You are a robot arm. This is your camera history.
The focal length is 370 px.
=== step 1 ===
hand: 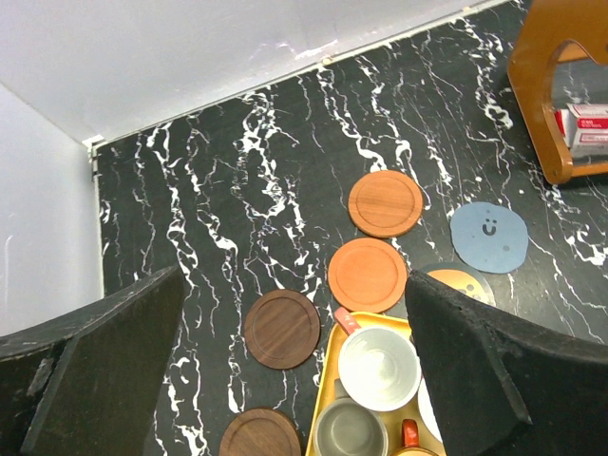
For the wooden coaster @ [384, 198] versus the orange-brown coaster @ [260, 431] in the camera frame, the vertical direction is up.
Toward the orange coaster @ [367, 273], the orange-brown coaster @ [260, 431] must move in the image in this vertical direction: up.
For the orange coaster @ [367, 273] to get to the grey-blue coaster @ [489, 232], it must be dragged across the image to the right.
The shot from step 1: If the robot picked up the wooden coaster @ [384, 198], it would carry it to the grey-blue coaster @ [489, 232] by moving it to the right in the frame.
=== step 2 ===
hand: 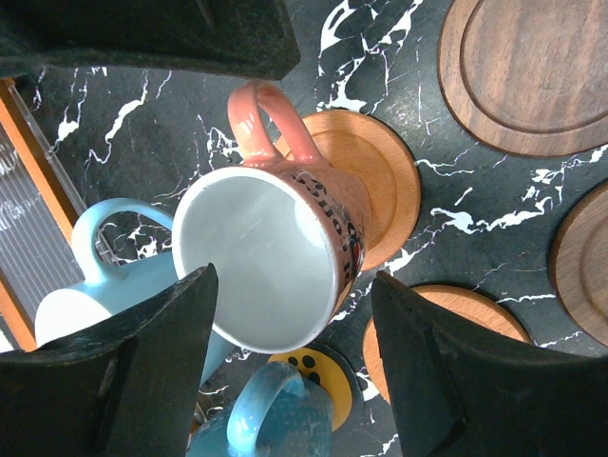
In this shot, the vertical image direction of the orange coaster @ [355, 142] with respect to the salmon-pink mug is up.
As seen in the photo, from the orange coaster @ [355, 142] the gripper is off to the left.
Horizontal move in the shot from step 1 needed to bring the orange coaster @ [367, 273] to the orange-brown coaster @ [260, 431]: left.
